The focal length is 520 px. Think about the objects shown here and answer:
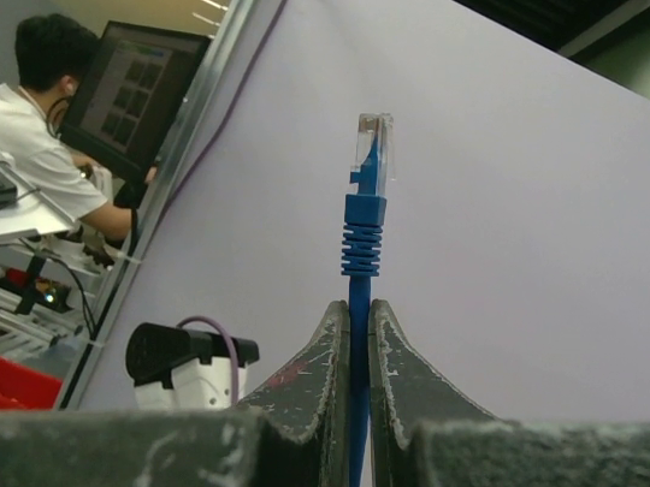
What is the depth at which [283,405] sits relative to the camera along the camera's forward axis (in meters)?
0.08

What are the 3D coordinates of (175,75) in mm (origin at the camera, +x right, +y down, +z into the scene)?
(-182, -208, 662)

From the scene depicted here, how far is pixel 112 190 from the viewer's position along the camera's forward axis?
167.8 cm

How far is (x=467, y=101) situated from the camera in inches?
30.71

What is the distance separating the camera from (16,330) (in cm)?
121.8

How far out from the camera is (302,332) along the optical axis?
0.81m

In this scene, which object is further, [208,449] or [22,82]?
[22,82]

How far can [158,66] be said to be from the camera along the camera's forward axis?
27.38 inches

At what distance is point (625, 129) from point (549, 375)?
0.41 m

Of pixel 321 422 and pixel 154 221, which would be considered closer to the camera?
pixel 321 422

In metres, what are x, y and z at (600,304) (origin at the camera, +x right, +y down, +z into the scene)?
(0.445, 0.099, 0.798)

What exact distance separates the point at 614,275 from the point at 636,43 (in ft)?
7.99

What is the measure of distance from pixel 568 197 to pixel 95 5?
3.33m

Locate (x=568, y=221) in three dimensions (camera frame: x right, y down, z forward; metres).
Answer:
(0.387, -0.034, 0.790)

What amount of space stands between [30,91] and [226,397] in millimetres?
1357

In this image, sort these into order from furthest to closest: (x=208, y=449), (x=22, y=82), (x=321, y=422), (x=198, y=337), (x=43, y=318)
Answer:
(x=22, y=82)
(x=43, y=318)
(x=198, y=337)
(x=321, y=422)
(x=208, y=449)

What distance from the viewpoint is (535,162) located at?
30.87 inches

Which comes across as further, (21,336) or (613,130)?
(21,336)

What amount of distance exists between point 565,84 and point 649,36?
2303 mm

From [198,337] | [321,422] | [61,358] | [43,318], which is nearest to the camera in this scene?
[321,422]

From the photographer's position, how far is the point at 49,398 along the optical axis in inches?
36.09

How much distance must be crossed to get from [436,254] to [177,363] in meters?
0.42

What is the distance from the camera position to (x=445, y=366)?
0.81 m
